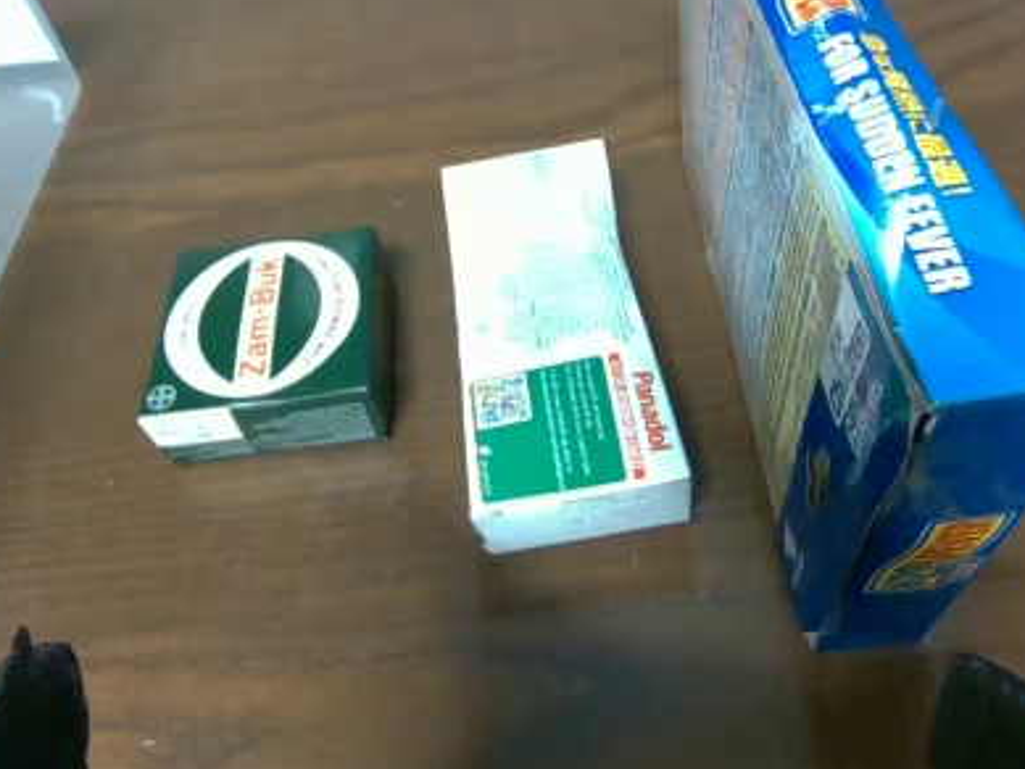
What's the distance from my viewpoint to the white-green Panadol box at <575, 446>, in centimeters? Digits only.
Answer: 20.1
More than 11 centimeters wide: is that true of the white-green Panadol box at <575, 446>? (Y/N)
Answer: N
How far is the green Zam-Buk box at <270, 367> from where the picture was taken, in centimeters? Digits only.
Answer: 22.7
